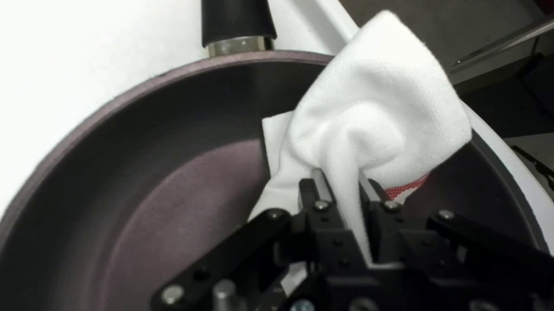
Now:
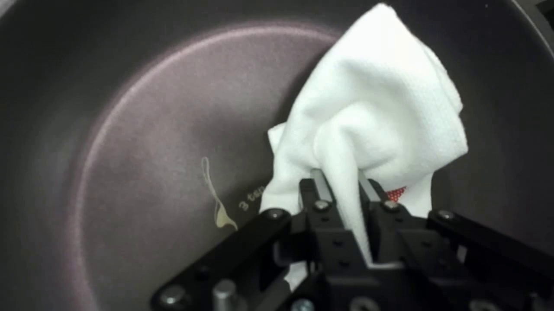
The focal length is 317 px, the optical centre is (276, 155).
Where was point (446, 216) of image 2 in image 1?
on the gripper
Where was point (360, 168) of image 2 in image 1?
moved
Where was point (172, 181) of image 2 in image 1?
hidden
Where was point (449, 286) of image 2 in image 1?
on the gripper
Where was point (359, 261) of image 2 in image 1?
on the gripper
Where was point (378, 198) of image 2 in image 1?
on the gripper
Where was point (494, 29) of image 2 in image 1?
hidden
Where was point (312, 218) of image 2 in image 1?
on the gripper
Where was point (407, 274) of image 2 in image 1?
on the gripper
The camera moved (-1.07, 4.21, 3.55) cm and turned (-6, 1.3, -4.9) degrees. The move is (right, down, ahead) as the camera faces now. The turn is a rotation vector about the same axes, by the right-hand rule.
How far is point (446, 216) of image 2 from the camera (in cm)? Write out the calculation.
Match in image 1: it moves with the camera, so can't triangulate
Depth ≈ 12.3 cm
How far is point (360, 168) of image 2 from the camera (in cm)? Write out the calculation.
Match in image 1: it moved, so can't triangulate
Depth ≈ 16.2 cm
